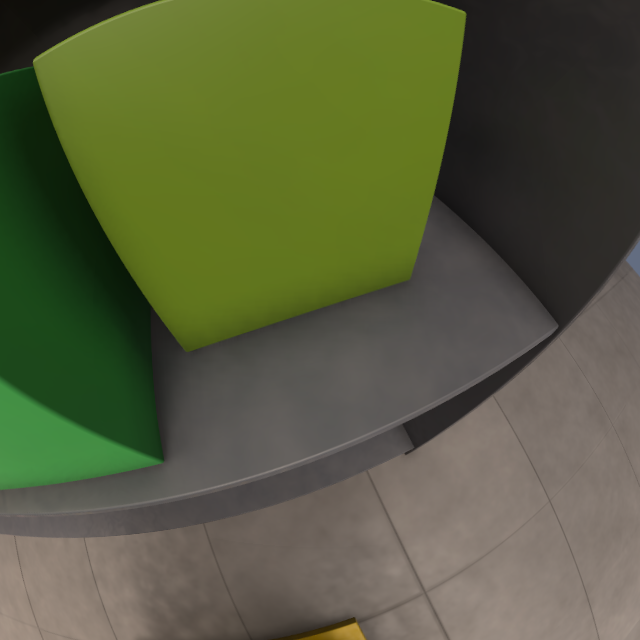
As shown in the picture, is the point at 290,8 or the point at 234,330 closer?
the point at 290,8

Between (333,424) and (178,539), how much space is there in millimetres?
743

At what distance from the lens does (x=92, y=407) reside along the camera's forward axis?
9.4 cm

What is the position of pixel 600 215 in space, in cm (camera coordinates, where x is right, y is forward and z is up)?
(19.7, 12.5, 7.4)

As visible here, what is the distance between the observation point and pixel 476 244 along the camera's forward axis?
25.1cm

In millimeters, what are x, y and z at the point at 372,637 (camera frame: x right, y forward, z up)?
(128, 386, -773)

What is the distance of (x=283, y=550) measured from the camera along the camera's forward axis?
54.3cm

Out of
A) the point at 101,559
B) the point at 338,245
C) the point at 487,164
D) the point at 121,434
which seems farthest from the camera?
the point at 101,559

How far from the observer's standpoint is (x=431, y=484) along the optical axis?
628 mm

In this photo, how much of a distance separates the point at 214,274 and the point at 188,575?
80.9 cm

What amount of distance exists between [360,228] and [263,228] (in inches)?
2.24

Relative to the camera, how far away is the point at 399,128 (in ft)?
0.376

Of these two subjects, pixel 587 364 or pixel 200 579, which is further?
pixel 587 364

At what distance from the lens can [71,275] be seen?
0.103 m

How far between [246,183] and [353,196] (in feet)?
0.184

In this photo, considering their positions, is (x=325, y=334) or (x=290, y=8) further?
(x=325, y=334)

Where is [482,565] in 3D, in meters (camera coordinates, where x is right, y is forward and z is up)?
(0.424, 0.473, -0.640)

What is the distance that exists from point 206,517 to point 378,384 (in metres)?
0.604

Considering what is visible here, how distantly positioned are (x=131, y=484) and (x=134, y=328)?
0.337 feet

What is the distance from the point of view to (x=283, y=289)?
17.6 centimetres

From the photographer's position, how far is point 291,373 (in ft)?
0.585

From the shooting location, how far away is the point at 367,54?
8.1 centimetres

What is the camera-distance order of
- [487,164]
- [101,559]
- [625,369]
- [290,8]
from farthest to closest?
[625,369]
[101,559]
[487,164]
[290,8]
